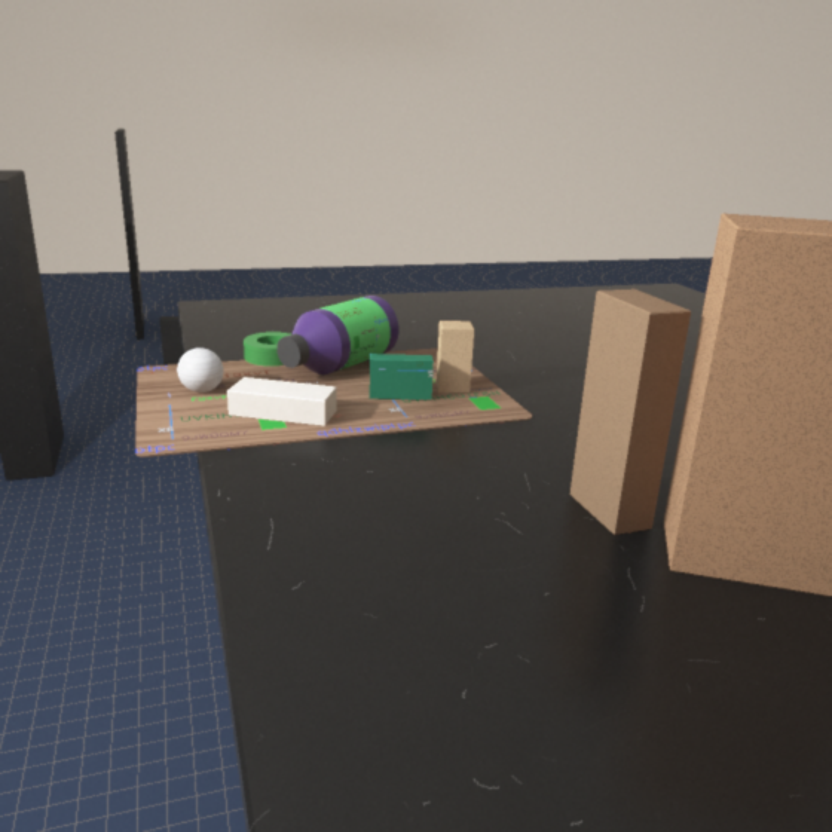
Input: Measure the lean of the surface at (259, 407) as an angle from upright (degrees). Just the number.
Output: 0
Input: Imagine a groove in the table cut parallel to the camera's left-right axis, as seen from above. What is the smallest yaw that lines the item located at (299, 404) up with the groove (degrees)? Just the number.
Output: 11
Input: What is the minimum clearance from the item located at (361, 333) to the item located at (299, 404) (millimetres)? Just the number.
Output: 47
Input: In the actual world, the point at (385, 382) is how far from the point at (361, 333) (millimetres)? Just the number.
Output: 79
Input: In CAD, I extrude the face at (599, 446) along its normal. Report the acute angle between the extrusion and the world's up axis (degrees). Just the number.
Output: 90
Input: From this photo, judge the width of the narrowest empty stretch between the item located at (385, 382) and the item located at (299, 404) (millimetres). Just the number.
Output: 41
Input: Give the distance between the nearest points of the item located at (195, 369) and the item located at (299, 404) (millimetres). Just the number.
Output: 29
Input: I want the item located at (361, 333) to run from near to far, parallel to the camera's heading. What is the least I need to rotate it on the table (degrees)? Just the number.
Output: 35
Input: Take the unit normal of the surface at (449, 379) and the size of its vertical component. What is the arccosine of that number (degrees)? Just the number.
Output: 90
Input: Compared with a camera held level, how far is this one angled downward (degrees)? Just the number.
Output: 22
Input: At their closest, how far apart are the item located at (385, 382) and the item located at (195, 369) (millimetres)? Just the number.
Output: 133
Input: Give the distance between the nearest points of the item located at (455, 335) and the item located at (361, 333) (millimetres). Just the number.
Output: 73
